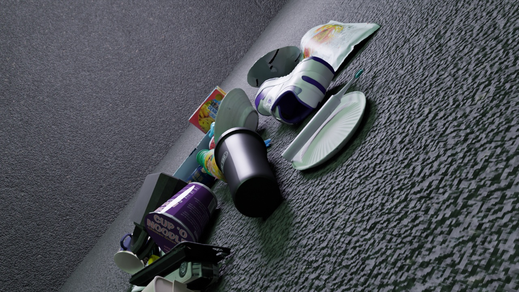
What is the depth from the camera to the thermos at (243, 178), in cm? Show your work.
Opposite edges: (232, 127), (262, 217)
Physical size across the line of sight ≈ 16.8 cm
Size in the image = √((262 − 232)² + (217 − 127)²) = 95 px
Focal length ≈ 370 px
Depth = focal length × physical size / size in the image = 370 × 16.8 / 95 = 65.4 cm
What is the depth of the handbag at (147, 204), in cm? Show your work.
Opposite edges: (172, 175), (134, 253)
Physical size across the line of sight ≈ 20.8 cm
Size in the image = √((172 − 134)² + (253 − 175)²) = 87 px
Depth = focal length × physical size / size in the image = 370 × 20.8 / 87 = 88.5 cm
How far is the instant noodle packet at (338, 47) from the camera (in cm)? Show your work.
Opposite edges: (303, 57), (379, 26)
Physical size across the line of sight ≈ 19.3 cm
Size in the image = √((379 − 303)² + (57 − 26)²) = 82 px
Depth = focal length × physical size / size in the image = 370 × 19.3 / 82 = 87.1 cm
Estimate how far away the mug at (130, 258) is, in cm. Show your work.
Opposite edges: (122, 237), (136, 272)
Physical size across the line of sight ≈ 10.2 cm
Size in the image = √((136 − 122)² + (272 − 237)²) = 38 px
Depth = focal length × physical size / size in the image = 370 × 10.2 / 38 = 99.3 cm
